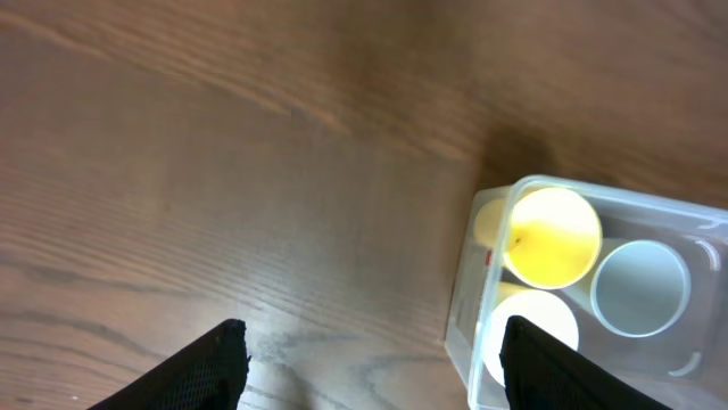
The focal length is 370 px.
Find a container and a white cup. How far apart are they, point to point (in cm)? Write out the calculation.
Container: at (671, 363), depth ~ 39.3 cm
White cup: at (633, 290), depth ~ 30.7 cm
Offset in the image plane ~ 14.3 cm
Depth offset = 39.3 - 30.7 = 8.6 cm
Straight-line distance = sqrt(offset in the image plane**2 + depth offset**2) = sqrt(14.3**2 + 8.6**2) = 16.7 cm
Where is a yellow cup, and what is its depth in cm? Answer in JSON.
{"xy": [554, 238], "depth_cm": 30.3}
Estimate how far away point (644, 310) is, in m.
0.299
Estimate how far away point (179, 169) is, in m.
0.326
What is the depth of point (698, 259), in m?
0.390
